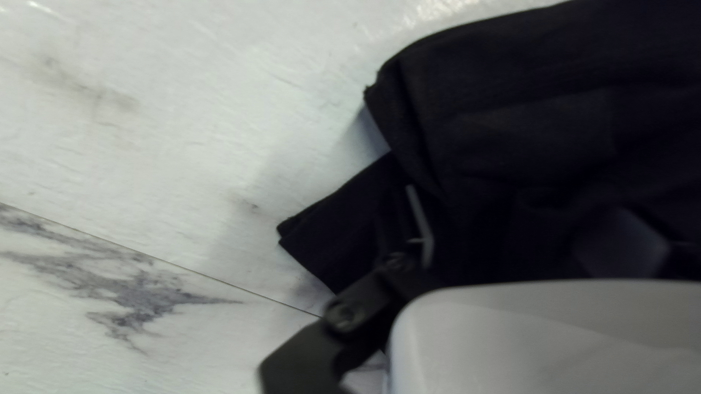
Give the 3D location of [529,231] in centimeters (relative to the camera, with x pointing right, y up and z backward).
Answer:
(8.0, -1.4, -16.2)

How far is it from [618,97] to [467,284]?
0.319 ft

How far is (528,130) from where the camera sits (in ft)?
0.488

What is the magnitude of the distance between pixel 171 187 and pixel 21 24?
0.065 metres

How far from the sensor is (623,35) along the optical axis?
0.143 metres

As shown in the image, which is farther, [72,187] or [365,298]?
[72,187]

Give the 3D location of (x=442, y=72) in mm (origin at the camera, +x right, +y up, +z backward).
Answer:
(38, 46, -140)

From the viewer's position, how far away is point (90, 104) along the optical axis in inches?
4.98

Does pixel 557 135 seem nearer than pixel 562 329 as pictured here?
No

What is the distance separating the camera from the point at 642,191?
0.154 metres

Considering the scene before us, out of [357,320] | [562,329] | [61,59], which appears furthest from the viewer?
[61,59]

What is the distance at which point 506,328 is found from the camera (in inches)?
2.79

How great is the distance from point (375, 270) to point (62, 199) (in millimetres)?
117

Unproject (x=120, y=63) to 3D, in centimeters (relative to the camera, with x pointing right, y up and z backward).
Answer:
(-7.0, 4.3, -12.2)

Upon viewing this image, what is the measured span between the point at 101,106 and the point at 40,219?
5.1 centimetres

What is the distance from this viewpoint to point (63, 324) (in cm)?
16.6

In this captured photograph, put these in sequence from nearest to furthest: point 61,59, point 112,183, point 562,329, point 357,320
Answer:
point 562,329 < point 357,320 < point 61,59 < point 112,183

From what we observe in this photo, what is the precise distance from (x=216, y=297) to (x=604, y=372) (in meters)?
0.151

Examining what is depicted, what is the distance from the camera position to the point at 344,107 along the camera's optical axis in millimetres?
144

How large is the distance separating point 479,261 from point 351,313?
0.097 m

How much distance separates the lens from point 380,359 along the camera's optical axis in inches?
8.69

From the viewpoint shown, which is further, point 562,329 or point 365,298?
point 365,298

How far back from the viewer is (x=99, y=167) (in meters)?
0.137
